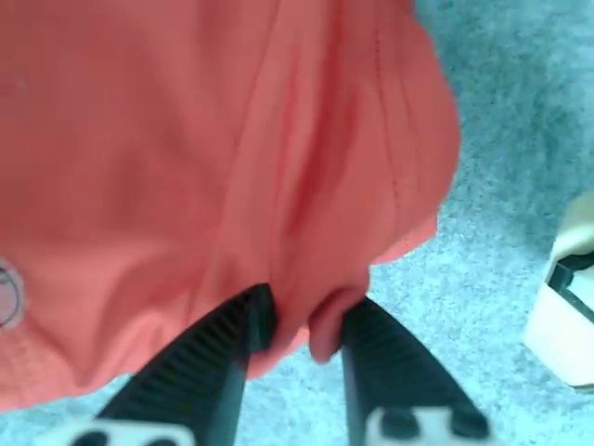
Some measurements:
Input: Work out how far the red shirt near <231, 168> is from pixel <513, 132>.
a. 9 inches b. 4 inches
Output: b.
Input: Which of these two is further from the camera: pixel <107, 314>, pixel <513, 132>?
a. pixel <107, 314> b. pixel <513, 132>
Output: b.
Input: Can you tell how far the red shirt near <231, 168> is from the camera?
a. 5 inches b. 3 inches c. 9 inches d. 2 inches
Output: a.
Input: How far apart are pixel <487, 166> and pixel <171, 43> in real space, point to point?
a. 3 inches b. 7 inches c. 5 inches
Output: c.
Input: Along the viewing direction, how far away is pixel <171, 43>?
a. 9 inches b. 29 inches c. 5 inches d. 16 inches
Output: c.
